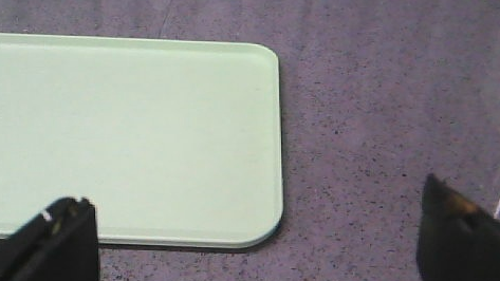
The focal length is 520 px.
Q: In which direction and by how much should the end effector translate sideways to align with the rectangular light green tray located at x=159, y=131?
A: left: 7.9 cm
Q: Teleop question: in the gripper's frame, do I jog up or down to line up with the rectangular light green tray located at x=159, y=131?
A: down
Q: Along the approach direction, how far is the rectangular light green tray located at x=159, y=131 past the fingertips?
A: 31.1 cm
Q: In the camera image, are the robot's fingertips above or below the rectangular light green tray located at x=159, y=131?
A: below
